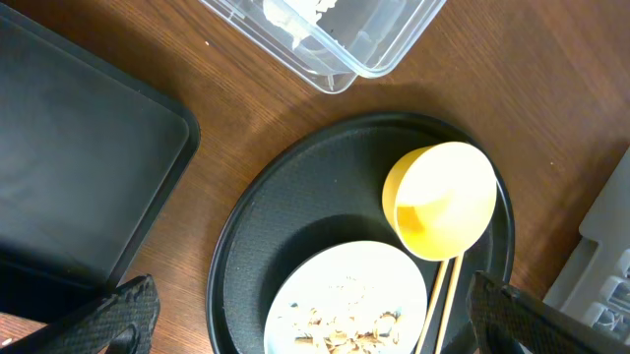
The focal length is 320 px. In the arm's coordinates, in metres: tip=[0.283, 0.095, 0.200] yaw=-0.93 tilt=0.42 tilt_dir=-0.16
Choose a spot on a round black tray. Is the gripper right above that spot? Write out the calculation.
Round black tray: at (307, 209)
Spot straight below the gripper: (244, 177)
Offset right in the picture ≈ 0.061 m
Offset up in the picture ≈ -0.035 m
Picture right, in the arm's axes = (cos(yaw), sin(yaw)) = (cos(-0.93), sin(-0.93)) = (0.598, -0.802)
Picture up, in the arm's axes = (-sin(yaw), cos(yaw)) = (0.802, 0.598)
Move = offset right × picture right + offset up × picture up = 0.061 × (0.598, -0.802) + (-0.035) × (0.802, 0.598) = (0.008, -0.070) m
Goal = tip + move = (0.283, 0.095) + (0.008, -0.070) = (0.291, 0.025) m
Length of the move = √(0.008² + (-0.070)²) = 0.070 m
Lined up (within 0.02 m)? 0.070 ≥ 0.02, so no
